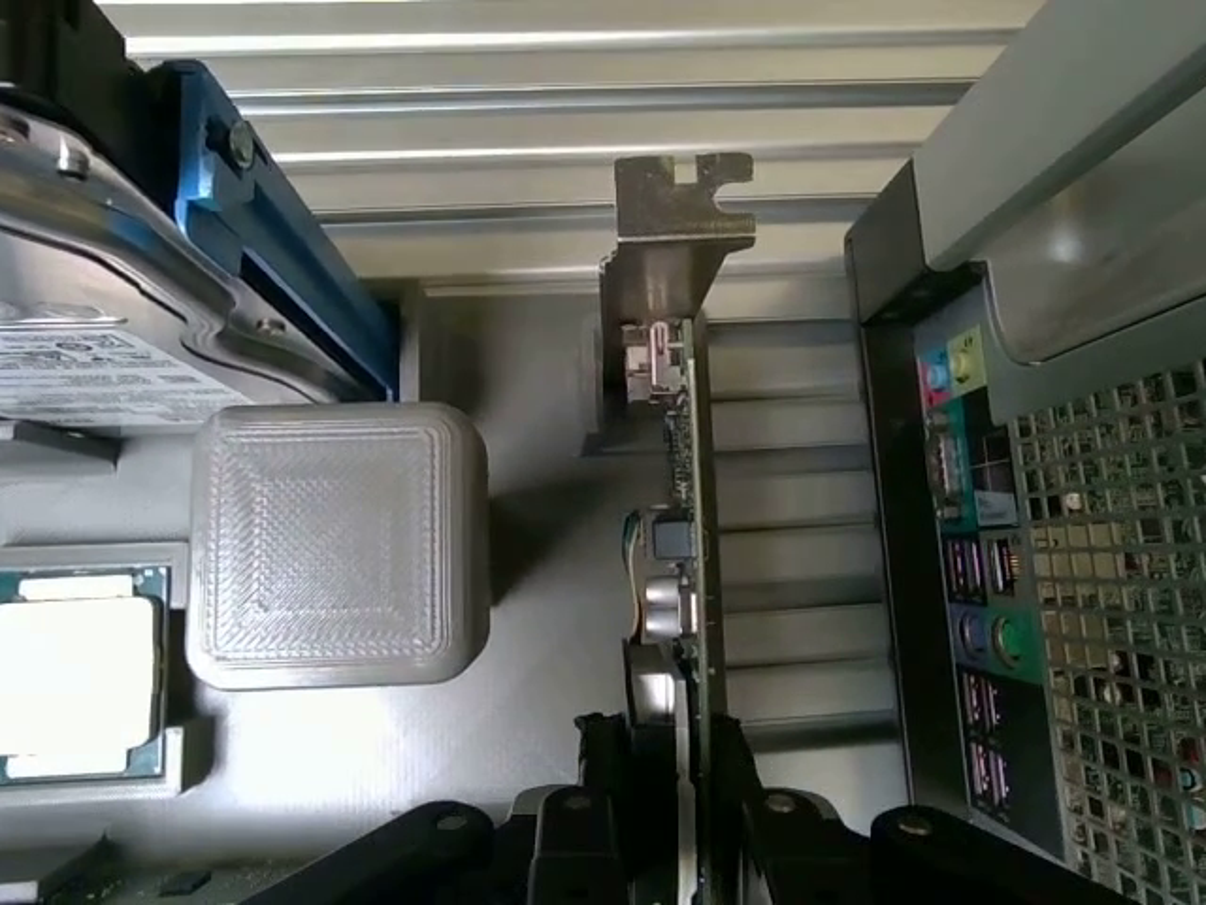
Question: The silver hard drive is the destination. Which way should the grey square block at pixel (342, 549) be pushed: left or right?
a) left
b) right
Answer: a)

Question: Toward the silver hard drive: does the grey square block at pixel (342, 549) go closer to the camera or farther from the camera?
a) farther
b) closer
Answer: a)

Question: To place the grey square block at pixel (342, 549) at the silver hard drive, would a person move it down or up in the picture?
a) up
b) down
Answer: a)

Question: is the grey square block at pixel (342, 549) less than 7 centimetres across
a) No
b) Yes
Answer: b)

